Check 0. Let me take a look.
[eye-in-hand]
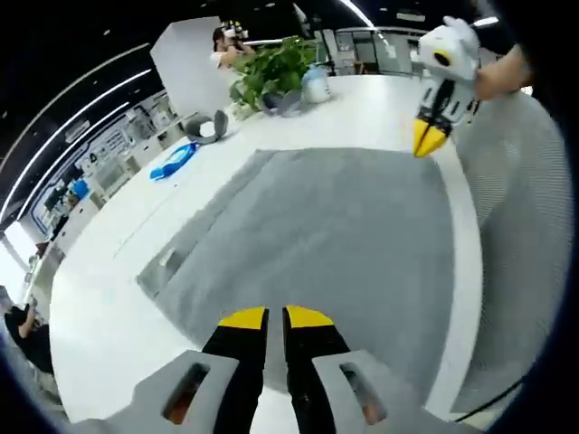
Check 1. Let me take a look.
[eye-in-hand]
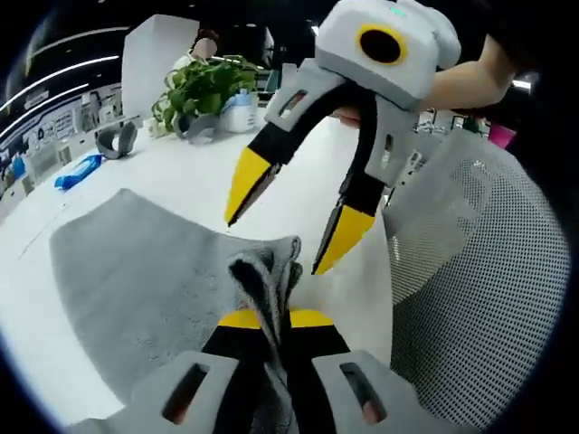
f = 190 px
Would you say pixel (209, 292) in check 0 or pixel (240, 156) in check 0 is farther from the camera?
Pixel (240, 156) in check 0 is farther.
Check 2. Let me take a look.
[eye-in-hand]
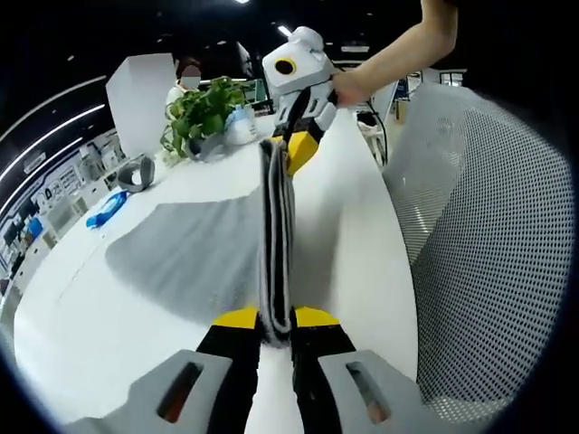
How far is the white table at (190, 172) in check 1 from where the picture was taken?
0.325 meters, roughly.
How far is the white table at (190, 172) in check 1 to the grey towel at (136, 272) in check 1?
Roughly 0.234 meters.
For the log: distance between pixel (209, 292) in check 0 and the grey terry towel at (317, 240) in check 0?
approx 0.130 meters
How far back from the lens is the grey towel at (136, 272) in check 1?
Depth: 0.141 meters.
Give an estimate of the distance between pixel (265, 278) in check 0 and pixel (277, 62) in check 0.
Just about 0.681 meters.
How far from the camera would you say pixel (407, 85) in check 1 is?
Pixel (407, 85) in check 1 sits about 0.075 meters away.
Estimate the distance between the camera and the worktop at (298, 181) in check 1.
It's about 0.328 meters away.
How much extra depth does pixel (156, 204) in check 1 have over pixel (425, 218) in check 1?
0.032 meters.
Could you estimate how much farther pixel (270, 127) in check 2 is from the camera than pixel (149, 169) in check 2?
0.391 meters farther.
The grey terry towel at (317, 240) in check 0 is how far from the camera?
The camera is 0.203 meters from the grey terry towel at (317, 240) in check 0.
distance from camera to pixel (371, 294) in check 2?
0.144 meters from the camera.
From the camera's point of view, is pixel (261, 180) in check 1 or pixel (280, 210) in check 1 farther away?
Pixel (280, 210) in check 1 sits farther back.
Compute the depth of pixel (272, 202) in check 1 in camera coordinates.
I'd say 0.266 meters.
